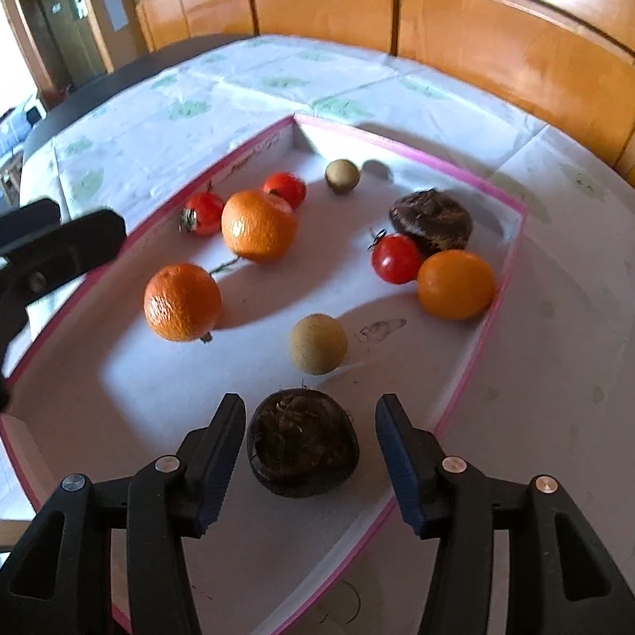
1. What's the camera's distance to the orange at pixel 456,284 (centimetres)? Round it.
About 14 centimetres.
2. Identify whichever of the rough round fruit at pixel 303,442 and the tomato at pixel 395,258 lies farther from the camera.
The tomato, by depth.
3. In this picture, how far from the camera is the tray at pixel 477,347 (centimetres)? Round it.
The depth is 13 centimetres.
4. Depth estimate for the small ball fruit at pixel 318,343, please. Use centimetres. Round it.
Depth: 14 centimetres.
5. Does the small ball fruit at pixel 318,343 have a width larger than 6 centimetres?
no
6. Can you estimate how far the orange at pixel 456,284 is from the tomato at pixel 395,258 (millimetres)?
Just about 33 millimetres.
